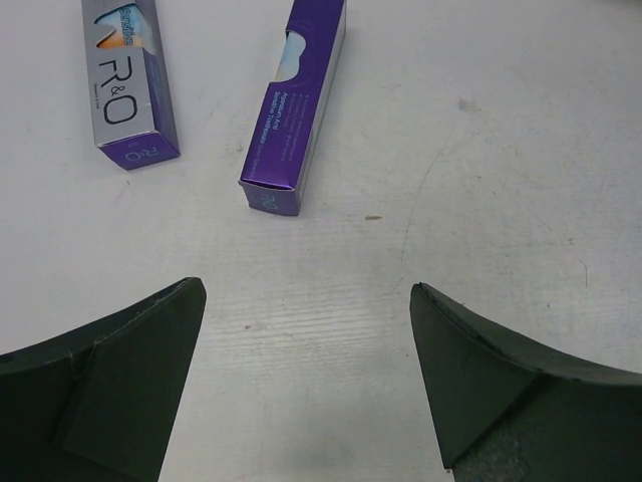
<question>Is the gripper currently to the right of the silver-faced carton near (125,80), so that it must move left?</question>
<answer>Yes.</answer>
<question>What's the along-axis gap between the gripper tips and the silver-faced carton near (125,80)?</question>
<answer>Estimated 0.208 metres.</answer>
